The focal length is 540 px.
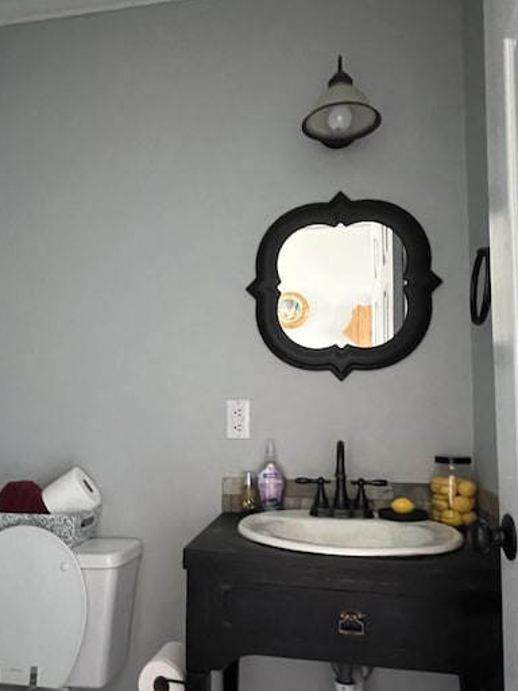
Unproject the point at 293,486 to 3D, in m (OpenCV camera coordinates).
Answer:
(0.10, 0.43, 1.58)

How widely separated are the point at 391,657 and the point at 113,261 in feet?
4.56

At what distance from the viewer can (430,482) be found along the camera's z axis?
1495mm

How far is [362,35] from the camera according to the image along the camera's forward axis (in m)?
1.76

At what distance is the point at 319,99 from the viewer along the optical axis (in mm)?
1660

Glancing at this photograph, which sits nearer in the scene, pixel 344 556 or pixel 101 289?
pixel 344 556

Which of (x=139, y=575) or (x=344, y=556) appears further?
(x=139, y=575)

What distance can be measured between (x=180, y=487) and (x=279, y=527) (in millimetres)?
385

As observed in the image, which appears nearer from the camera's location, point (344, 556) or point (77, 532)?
point (344, 556)

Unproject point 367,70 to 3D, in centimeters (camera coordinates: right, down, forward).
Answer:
(33, -83, 174)

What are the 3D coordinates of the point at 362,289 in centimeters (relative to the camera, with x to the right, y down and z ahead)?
(31, -16, 166)

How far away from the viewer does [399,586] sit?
3.57ft

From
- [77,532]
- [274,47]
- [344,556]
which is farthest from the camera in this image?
[274,47]

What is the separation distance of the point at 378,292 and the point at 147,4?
1241mm

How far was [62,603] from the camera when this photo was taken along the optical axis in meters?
1.39

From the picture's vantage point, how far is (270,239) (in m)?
1.69

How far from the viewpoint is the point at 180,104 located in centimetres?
182

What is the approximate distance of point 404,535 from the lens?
1344mm

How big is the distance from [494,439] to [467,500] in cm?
18

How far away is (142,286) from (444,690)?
1.50 metres

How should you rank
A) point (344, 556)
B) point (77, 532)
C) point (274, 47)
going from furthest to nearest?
point (274, 47) → point (77, 532) → point (344, 556)

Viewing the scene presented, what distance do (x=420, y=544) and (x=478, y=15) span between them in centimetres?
138

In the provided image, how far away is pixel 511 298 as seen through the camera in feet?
2.80
